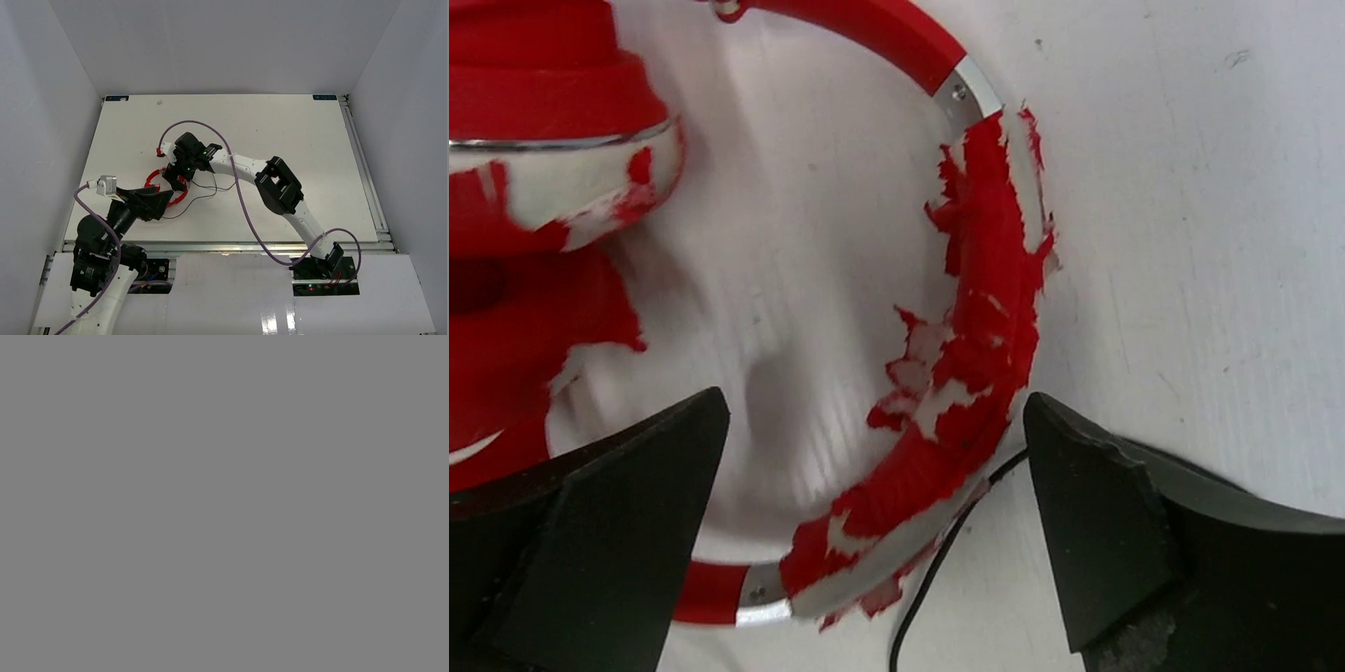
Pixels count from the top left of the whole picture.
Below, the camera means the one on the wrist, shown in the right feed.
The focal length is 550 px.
How far must I translate sideways so my jaws align with the earcup at (x=533, y=99), in centimetres? Roughly is fine. Positive means left. 6
Is the gripper going to be short of the earcup at (x=533, y=99) even after moving 0.86 cm in the direction it points? Reply YES or NO. YES
